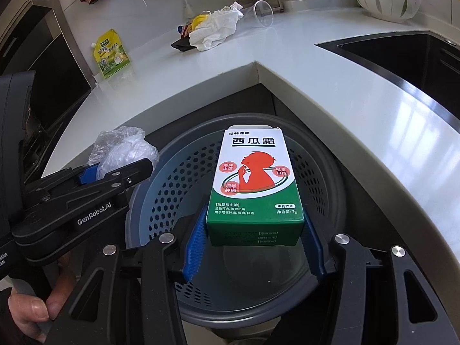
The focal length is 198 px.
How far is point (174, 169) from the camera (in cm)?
29.9
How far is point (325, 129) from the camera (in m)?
0.163
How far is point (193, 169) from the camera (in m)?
0.324
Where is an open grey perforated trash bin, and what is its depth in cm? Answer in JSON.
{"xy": [176, 180], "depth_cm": 30.6}
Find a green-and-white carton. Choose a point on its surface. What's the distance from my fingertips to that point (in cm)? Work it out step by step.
Where the fingertips would meet: pixel (255, 209), depth ≈ 12.9 cm
Green-and-white carton: pixel (256, 183), depth ≈ 11.6 cm
Forward = object depth − fingertip depth = 11.6 − 12.9 = -1.3 cm
Right of the fingertips ≈ 0.1 cm
Down from the fingertips ≈ -2.0 cm
Total distance = √(forward² + right² + down²) = √((-1.3)² + 0.1² + (-2.0)²) = 2.4 cm
